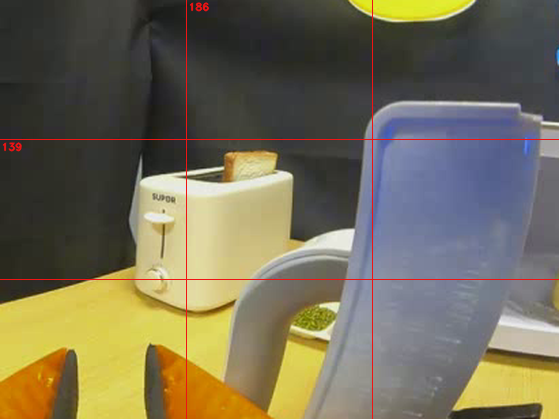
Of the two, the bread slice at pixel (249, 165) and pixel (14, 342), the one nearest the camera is pixel (14, 342).
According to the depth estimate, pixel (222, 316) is 48.9 centimeters from the camera.
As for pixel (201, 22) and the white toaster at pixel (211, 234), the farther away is pixel (201, 22).
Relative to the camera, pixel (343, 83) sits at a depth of 74.1 centimeters.
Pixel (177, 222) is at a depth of 45.4 centimeters.
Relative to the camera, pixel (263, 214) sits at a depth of 52.1 centimeters.
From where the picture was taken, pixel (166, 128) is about 92.6 centimeters away.
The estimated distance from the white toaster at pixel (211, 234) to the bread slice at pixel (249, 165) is 11.3 centimeters.
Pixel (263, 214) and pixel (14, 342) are 31.3 centimeters apart.
